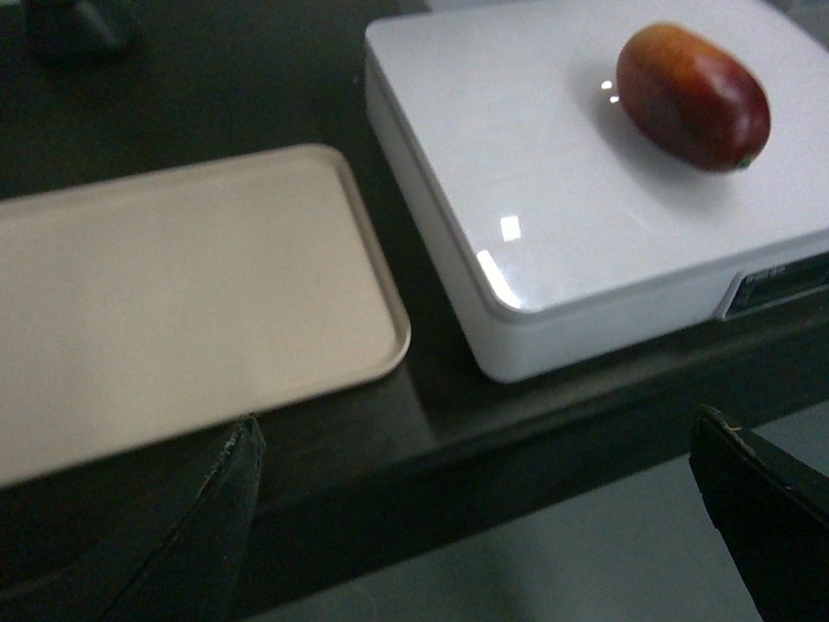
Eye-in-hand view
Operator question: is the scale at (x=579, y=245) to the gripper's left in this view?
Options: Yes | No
No

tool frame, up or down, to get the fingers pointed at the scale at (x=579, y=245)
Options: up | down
down

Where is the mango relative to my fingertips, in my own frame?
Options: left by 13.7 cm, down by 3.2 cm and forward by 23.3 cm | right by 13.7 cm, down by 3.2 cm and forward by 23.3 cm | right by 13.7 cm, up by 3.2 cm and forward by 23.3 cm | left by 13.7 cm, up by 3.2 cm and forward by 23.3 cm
right by 13.7 cm, up by 3.2 cm and forward by 23.3 cm

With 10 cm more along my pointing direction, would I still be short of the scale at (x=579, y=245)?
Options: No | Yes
Yes

